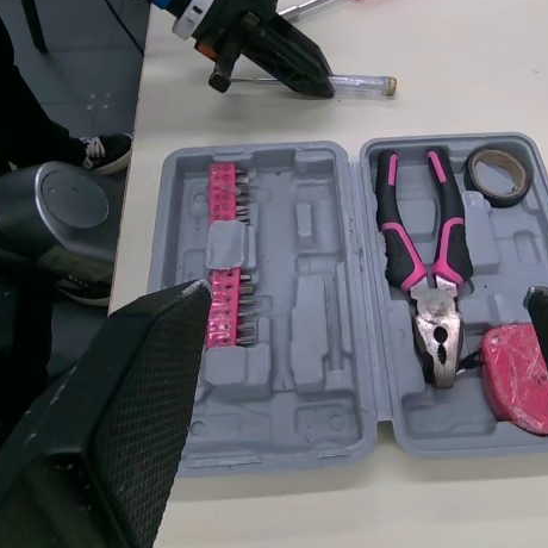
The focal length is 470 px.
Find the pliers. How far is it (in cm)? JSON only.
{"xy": [437, 321], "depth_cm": 25.7}
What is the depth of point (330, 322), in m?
0.26
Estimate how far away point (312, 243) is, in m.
0.28
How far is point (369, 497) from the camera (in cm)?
22.7
